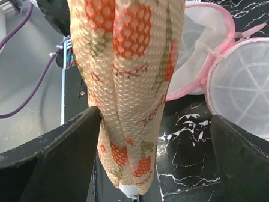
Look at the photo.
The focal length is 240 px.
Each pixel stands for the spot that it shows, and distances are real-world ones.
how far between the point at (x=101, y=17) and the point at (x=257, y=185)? Straight line: 8.7 centimetres.
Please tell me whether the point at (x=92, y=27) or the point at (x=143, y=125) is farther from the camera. The farther one is the point at (x=143, y=125).
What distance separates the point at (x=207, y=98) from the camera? It's 34.4 centimetres away.
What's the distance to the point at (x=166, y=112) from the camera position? It's about 38.8 centimetres away.
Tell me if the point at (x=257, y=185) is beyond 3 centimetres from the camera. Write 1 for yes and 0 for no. 1
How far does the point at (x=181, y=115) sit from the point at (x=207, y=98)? It's about 5.2 centimetres.
